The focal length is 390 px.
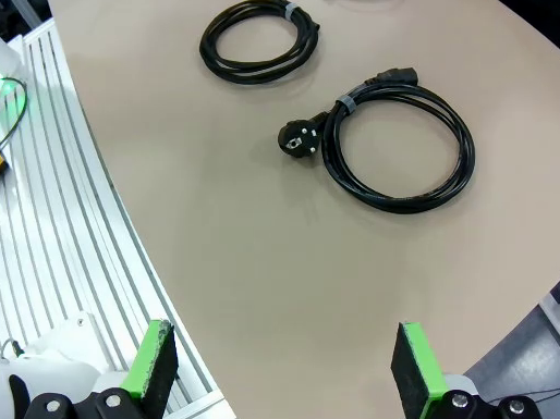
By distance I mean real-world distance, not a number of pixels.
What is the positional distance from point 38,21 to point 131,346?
193.1cm

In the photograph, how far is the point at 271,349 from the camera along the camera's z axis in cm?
32.0

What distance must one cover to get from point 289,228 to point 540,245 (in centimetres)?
25.1

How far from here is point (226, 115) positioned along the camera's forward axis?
0.429m

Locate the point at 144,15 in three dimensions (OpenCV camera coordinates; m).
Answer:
(-0.210, -0.304, 0.539)

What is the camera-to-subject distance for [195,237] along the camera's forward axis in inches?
14.64

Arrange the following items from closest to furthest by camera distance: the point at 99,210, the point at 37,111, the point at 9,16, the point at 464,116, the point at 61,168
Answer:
the point at 464,116
the point at 99,210
the point at 61,168
the point at 37,111
the point at 9,16

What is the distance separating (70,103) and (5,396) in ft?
1.933

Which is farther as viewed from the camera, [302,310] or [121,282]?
[121,282]

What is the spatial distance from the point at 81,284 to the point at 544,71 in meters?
0.712

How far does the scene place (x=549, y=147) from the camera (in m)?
0.368

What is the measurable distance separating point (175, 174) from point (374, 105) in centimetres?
22.7

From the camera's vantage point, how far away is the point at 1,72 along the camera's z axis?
0.723 metres

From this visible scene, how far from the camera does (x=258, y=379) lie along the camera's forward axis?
0.311 meters

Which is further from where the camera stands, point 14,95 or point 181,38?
point 14,95

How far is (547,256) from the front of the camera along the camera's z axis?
321 mm

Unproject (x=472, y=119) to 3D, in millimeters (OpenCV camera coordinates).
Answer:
(213, -101, 393)

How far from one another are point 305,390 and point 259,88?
0.324 meters

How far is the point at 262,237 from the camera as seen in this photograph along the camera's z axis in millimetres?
364

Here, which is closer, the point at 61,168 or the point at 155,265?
the point at 155,265

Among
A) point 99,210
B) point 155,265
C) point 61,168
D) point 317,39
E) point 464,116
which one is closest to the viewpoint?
point 155,265

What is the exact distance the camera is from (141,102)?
1.496ft

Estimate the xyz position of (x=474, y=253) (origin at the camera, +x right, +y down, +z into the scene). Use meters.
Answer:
(0.181, 0.040, 0.334)
